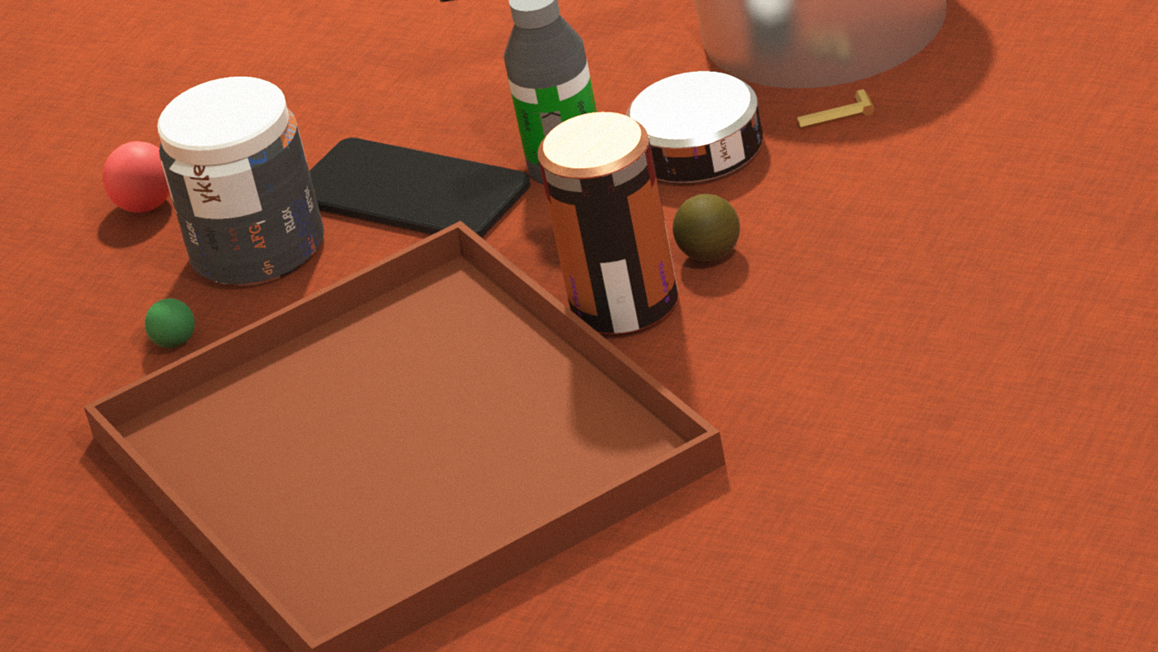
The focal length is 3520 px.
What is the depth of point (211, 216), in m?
2.182
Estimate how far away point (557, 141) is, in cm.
206.4
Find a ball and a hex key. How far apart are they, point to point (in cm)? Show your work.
Ball: pixel (136, 177), depth ≈ 227.6 cm
Hex key: pixel (839, 112), depth ≈ 225.0 cm
Offset across the image ≈ 45.5 cm
Depth offset = 227.6 - 225.0 = 2.6 cm
Distance = √(offset across the image² + depth offset²) = √(45.5² + 2.6²) = 45.6 cm
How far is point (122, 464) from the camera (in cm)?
208.1
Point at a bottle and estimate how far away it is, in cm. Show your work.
Position in the image: (545, 74)
Edge pixels: (511, 95), (590, 79)
Apparent size = √((590 - 511)² + (95 - 79)²) = 81 px
Physical size ≈ 5.1 cm
Distance = focal length · physical size / apparent size = 3520 · 5.1 / 81 = 221.6 cm
